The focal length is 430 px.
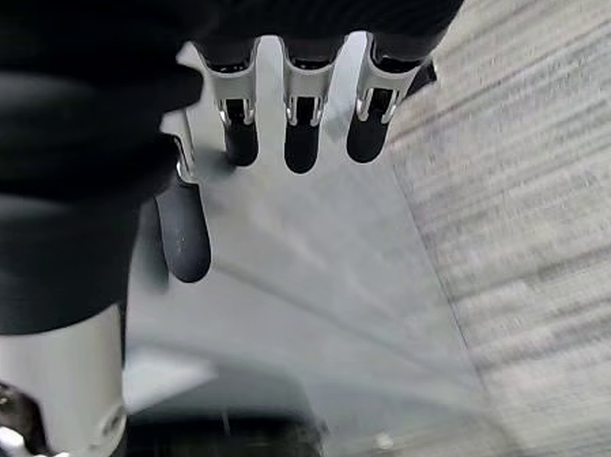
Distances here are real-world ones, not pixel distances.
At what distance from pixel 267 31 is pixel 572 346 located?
0.601 m

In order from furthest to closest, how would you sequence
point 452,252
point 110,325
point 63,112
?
point 452,252, point 110,325, point 63,112

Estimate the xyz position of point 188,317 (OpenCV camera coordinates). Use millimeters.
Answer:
(-46, 35, 162)

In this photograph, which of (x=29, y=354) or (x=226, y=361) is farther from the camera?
(x=226, y=361)

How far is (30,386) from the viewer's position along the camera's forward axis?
6.5 centimetres

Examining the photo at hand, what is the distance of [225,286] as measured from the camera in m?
0.183

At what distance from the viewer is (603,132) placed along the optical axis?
25.41 inches

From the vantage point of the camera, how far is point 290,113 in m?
0.162

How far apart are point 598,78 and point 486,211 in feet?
0.772

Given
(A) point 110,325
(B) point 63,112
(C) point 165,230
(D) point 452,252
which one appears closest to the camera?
(B) point 63,112

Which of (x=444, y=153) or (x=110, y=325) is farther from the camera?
(x=444, y=153)

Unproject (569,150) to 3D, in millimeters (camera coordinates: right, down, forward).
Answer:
(366, -106, 658)

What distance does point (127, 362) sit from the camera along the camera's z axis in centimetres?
16.4

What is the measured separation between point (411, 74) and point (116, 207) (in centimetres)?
10.7

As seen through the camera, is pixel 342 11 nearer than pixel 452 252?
Yes

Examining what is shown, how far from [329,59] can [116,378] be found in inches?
4.27

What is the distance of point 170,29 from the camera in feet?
0.202

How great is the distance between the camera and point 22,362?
6.3 cm

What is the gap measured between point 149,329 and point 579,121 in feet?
2.310

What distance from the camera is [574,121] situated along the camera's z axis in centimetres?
67.1

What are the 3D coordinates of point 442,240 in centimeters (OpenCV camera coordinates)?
(21.2, 2.0, 69.8)

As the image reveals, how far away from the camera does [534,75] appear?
0.731m

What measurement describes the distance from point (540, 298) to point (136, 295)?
58.3 centimetres
